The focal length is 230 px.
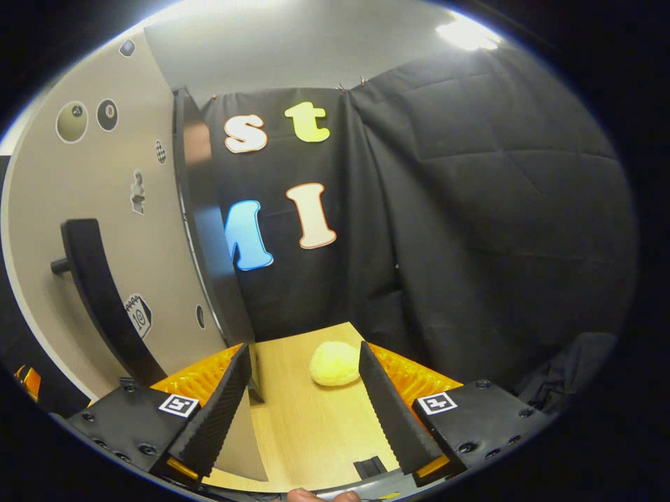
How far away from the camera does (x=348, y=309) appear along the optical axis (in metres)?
1.052

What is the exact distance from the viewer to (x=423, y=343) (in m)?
0.827

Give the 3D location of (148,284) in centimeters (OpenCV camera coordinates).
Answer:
(-18.0, 3.7, 15.8)

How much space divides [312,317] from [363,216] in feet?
1.886

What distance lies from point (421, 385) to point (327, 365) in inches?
21.10

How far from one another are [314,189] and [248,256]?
44.1cm

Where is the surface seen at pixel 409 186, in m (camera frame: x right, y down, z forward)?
(0.307, -0.293, 0.834)

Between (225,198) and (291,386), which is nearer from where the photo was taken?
(291,386)

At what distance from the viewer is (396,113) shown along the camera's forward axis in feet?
2.567

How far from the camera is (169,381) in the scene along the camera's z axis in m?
0.070

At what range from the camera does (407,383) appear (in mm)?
91

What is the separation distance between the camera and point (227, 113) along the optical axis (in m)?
0.758

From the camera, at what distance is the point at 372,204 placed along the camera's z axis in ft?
3.230

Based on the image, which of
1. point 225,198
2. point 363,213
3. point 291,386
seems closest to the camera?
point 291,386

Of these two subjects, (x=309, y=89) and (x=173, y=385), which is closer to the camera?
(x=173, y=385)

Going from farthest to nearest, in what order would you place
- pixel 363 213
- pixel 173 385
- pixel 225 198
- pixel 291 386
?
pixel 363 213 > pixel 225 198 > pixel 291 386 > pixel 173 385

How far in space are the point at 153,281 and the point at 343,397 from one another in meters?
0.577

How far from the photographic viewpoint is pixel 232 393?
87mm

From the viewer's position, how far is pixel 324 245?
99.2cm

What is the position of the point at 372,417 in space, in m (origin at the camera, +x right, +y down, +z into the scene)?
(0.116, 0.471, 0.407)

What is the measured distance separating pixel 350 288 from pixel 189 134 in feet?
3.059

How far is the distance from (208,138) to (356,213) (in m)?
0.708
